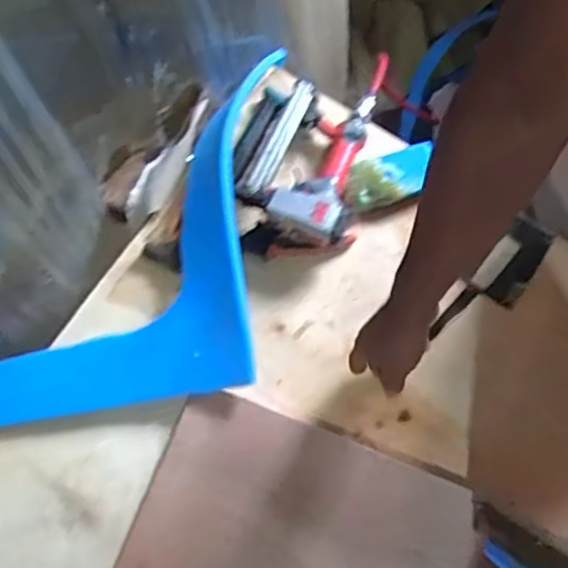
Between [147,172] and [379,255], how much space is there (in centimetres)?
32.1

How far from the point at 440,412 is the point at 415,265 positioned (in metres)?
0.258

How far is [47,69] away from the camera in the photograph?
2.515 feet

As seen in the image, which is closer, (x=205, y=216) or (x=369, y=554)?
(x=369, y=554)

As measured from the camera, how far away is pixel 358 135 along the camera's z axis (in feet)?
2.540

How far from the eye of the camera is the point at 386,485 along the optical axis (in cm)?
70.6

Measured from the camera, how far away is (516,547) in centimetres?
55.6

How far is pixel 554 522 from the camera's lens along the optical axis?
66.5cm

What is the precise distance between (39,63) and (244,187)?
0.940 ft

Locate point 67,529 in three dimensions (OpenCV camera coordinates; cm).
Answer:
(-24.6, 28.2, 73.3)

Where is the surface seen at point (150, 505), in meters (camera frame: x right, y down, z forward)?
(-0.148, 0.249, 0.709)

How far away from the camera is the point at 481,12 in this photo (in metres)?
1.291

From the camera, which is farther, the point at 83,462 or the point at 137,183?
the point at 137,183

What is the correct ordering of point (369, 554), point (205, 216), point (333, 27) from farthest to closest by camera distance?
point (333, 27) → point (205, 216) → point (369, 554)

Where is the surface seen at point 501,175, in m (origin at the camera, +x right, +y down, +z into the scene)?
(0.167, -0.083, 0.451)

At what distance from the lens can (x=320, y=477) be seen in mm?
715

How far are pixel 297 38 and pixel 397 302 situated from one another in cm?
53.4

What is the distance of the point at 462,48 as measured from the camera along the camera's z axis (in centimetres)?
125.7

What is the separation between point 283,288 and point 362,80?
0.771m

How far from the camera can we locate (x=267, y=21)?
2.751ft

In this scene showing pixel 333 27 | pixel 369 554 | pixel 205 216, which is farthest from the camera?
pixel 333 27

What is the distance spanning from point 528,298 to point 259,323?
334 mm

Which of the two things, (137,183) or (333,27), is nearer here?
(137,183)
